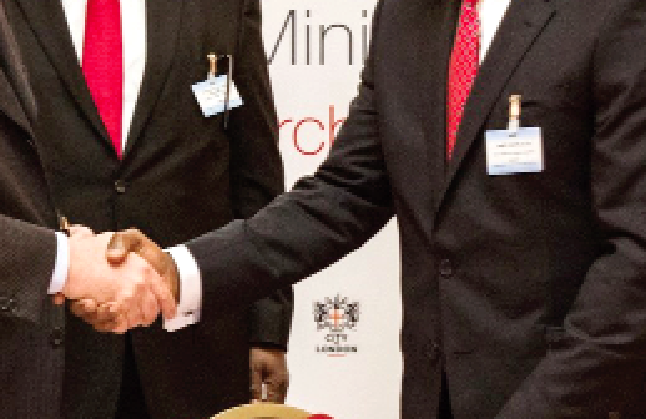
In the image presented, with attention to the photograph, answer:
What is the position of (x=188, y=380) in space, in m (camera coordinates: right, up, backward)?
(-0.30, -0.38, -3.77)

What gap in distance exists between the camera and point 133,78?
3910mm

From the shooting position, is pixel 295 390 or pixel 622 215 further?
pixel 295 390

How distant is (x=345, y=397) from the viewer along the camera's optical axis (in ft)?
15.9

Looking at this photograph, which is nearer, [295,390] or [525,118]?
[525,118]

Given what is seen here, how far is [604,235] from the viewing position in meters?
2.78

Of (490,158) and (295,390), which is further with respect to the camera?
(295,390)

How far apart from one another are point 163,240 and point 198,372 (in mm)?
304

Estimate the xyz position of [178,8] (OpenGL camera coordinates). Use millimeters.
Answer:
(-333, 464, -3929)

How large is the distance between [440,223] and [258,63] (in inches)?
48.3

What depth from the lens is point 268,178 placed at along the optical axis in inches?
157

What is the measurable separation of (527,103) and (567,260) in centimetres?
26

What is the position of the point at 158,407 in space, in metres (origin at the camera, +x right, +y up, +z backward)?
(-0.36, -0.43, -3.72)

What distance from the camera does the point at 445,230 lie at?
2.87 meters

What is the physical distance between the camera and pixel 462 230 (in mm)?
2848

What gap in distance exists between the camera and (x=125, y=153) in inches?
150

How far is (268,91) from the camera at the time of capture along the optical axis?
4.01m

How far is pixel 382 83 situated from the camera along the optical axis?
10.1ft

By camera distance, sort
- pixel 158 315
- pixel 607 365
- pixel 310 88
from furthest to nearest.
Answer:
pixel 310 88
pixel 158 315
pixel 607 365

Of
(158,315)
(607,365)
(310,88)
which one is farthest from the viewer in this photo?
(310,88)

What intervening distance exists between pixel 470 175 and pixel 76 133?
124 cm

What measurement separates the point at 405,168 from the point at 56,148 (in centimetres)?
110

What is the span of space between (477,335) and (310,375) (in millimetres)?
2043
